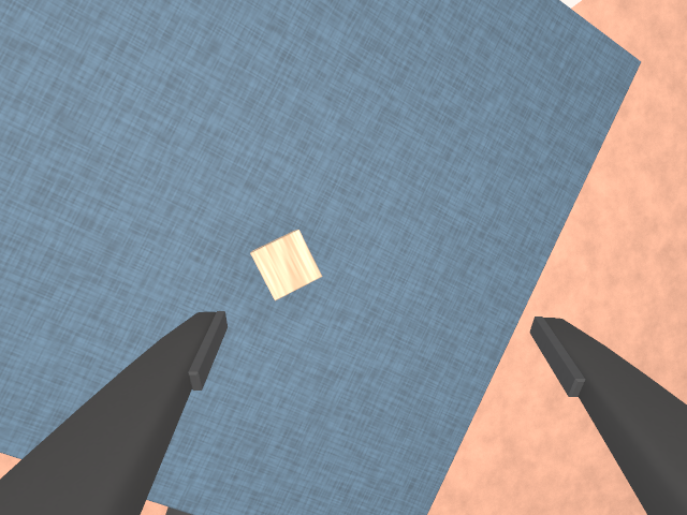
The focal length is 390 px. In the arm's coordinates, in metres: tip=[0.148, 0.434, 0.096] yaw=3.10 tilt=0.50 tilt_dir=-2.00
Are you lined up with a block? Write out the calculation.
Block: pixel (286, 264)
Where the gripper would land: (309, 269)
Gap right in the image ≈ -0.017 m
Gap up in the image ≈ 0.003 m
Image right, in the arm's axes = (cos(yaw), sin(yaw)) = (cos(3.10), sin(3.10)) = (-0.999, 0.042)
Image up, in the arm's axes = (-sin(yaw), cos(yaw)) = (-0.042, -0.999)
Move = gap right × image right + gap up × image up = -0.017 × (-0.999, 0.042) + 0.003 × (-0.042, -0.999) = (0.017, -0.004) m
New position = tip + move = (0.148, 0.434) + (0.017, -0.004) = (0.165, 0.430) m
Distance to move = √(0.017² + (-0.004)²) = 0.017 m
Lined up (within 0.02 m)? 0.017 < 0.02, so yes
